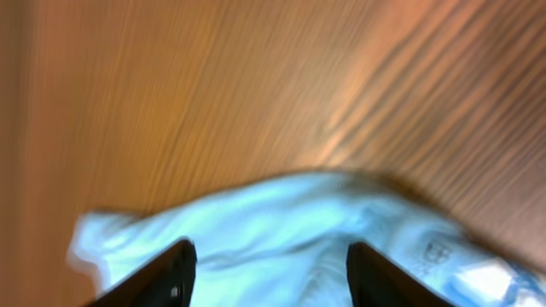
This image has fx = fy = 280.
1. Tell me how far into the scene the white garment seen at (271, 229) sits, measured from the camera. Tell me briefly.
Depth: 247 millimeters.
